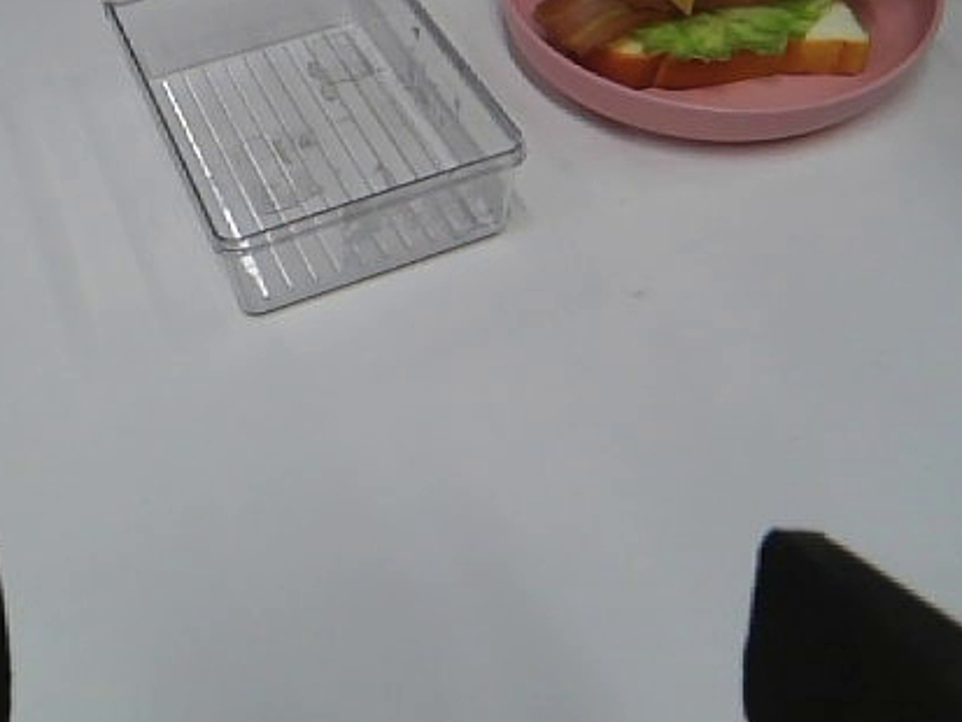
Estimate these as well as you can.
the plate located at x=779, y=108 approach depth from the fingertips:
0.40 meters
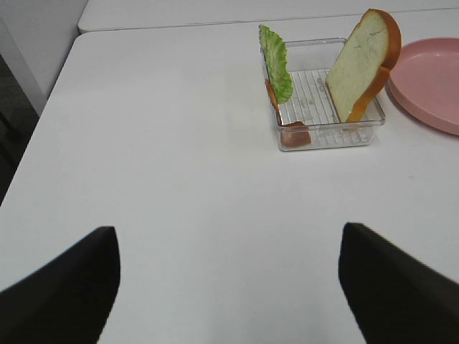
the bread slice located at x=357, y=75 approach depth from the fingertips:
0.37 meters
